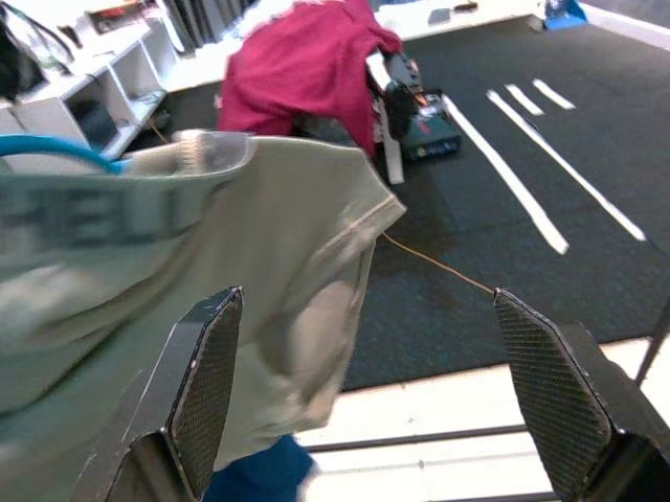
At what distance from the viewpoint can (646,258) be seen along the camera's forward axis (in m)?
1.001

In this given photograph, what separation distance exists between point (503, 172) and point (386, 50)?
0.541 metres

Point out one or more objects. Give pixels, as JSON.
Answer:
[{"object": "grey shirt", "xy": [178, 271]}]

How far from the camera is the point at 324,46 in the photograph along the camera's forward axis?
119.5cm

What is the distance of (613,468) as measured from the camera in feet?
0.228

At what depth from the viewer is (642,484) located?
2.73 inches

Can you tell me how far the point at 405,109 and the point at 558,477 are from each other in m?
1.038

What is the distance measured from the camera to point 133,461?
66 millimetres

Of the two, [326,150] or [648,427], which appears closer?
[648,427]

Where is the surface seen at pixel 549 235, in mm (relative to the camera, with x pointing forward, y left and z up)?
(1117, -558, 32)

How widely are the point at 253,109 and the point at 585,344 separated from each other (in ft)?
3.762

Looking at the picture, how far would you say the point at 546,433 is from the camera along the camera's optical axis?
8.7 centimetres

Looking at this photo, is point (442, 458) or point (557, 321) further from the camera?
point (442, 458)

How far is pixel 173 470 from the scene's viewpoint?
68 millimetres

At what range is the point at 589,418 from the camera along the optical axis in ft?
0.235

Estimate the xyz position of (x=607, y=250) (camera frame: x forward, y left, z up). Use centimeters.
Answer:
(104.3, -66.5, -0.6)

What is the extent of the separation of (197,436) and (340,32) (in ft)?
4.294
